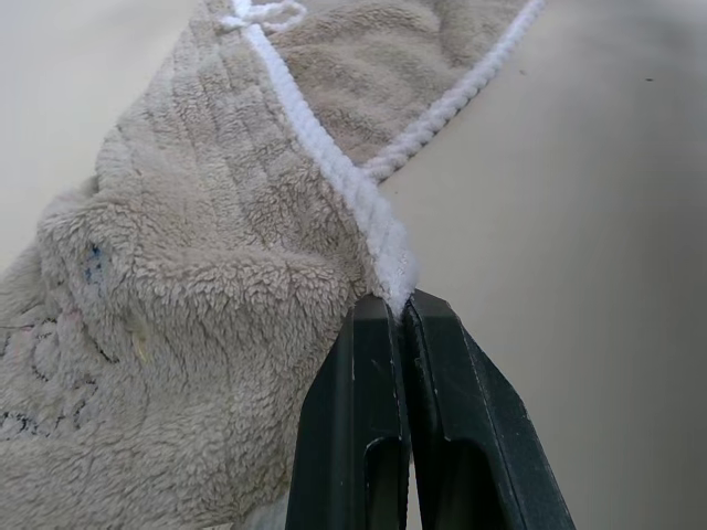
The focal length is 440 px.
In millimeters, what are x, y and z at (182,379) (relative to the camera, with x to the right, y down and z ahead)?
(-39, 25, 98)

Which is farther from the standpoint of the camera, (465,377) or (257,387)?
(257,387)

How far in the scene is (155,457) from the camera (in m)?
0.089

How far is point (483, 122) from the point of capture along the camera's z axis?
0.179 metres

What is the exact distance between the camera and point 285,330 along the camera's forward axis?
0.313 ft

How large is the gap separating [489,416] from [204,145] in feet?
0.389

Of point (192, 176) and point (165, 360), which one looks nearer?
point (165, 360)

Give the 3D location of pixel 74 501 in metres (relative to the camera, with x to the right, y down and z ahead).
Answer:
(-0.057, 0.048, 0.087)

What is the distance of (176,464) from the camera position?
88 mm

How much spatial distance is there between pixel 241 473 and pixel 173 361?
3.0 cm

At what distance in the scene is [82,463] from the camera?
9.1cm

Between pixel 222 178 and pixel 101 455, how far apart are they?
7.7 centimetres

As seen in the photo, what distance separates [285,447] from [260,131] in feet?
0.303

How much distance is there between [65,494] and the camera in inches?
3.46

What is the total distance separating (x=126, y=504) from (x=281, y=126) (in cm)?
10.4

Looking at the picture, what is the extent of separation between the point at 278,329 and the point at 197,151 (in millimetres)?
73

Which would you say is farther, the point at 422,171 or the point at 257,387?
the point at 422,171

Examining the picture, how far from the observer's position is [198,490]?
0.085m

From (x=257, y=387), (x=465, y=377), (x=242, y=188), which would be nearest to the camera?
(x=465, y=377)

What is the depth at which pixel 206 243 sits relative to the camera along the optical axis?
110 mm

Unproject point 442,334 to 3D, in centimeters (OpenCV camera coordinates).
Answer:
(1.4, 1.1, 7.2)

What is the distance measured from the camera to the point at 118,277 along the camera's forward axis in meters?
0.099

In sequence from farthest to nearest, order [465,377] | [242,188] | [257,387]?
[242,188] → [257,387] → [465,377]
